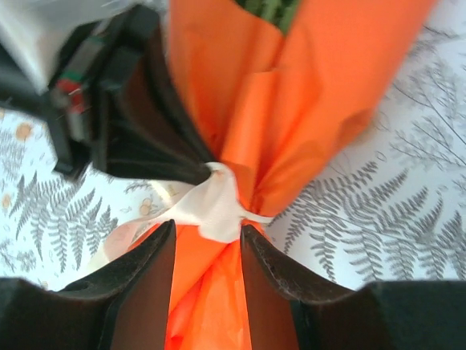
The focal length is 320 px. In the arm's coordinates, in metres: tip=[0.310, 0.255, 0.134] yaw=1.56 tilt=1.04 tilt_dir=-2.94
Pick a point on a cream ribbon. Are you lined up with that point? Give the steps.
Cream ribbon: at (210, 206)
Going straight down, the gripper lands at: (258, 231)
Offset right in the picture: about -0.015 m
Offset up in the picture: about 0.015 m
Picture right, in the arm's axes = (cos(yaw), sin(yaw)) = (cos(1.56), sin(1.56)) = (0.011, 1.000)
Picture up, in the arm's axes = (-sin(yaw), cos(yaw)) = (-1.000, 0.011)
Move = offset right * picture right + offset up * picture up = -0.015 * (0.011, 1.000) + 0.015 * (-1.000, 0.011) = (-0.015, -0.015) m
New position = tip + move = (0.310, 0.255) + (-0.015, -0.015) = (0.295, 0.240) m
Length of the move = sqrt((-0.015)^2 + (-0.015)^2) = 0.021 m
Lined up (within 0.02 m)? 0.021 >= 0.02, so no
